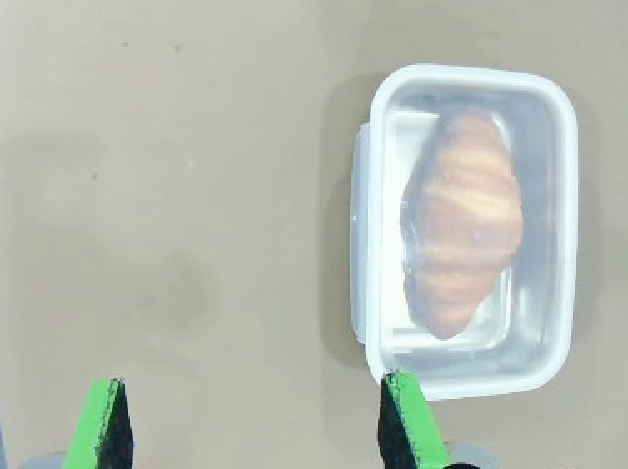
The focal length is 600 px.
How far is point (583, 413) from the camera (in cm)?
42.0
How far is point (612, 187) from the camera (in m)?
0.41
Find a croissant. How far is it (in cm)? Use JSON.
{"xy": [462, 215], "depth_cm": 38.4}
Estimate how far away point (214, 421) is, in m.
0.38
